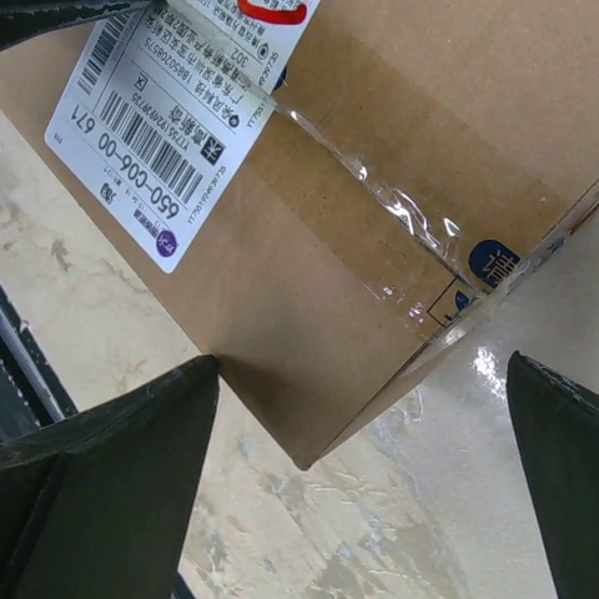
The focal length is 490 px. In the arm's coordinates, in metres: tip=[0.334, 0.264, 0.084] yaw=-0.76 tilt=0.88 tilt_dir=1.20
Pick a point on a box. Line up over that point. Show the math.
Box: pixel (486, 124)
Where the gripper would land: (362, 366)
Error right in the picture ≈ 0.040 m
Error up in the picture ≈ 0.061 m
Picture right, in the arm's axes = (cos(yaw), sin(yaw)) = (cos(-0.76), sin(-0.76)) = (0.725, -0.689)
Picture up, in the arm's axes = (-sin(yaw), cos(yaw)) = (0.689, 0.725)
Move = error right * picture right + error up * picture up = 0.040 * (0.725, -0.689) + 0.061 * (0.689, 0.725) = (0.071, 0.017) m
Target = tip + move = (0.334, 0.264) + (0.071, 0.017) = (0.405, 0.281) m
Length of the move = sqrt(0.071^2 + 0.017^2) = 0.073 m
Lined up already (within 0.02 m)? 0.073 >= 0.02, so no
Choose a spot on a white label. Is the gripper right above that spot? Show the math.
White label: pixel (155, 124)
Where the gripper would land: (362, 366)
Error right in the picture ≈ -0.056 m
Error up in the picture ≈ 0.072 m
Picture right, in the arm's axes = (cos(yaw), sin(yaw)) = (cos(-0.76), sin(-0.76)) = (0.725, -0.689)
Picture up, in the arm's axes = (-sin(yaw), cos(yaw)) = (0.689, 0.725)
Move = error right * picture right + error up * picture up = -0.056 * (0.725, -0.689) + 0.072 * (0.689, 0.725) = (0.009, 0.091) m
Target = tip + move = (0.334, 0.264) + (0.009, 0.091) = (0.343, 0.355) m
Length of the move = sqrt(0.009^2 + 0.091^2) = 0.091 m
Lined up (within 0.02 m)? 0.091 >= 0.02, so no
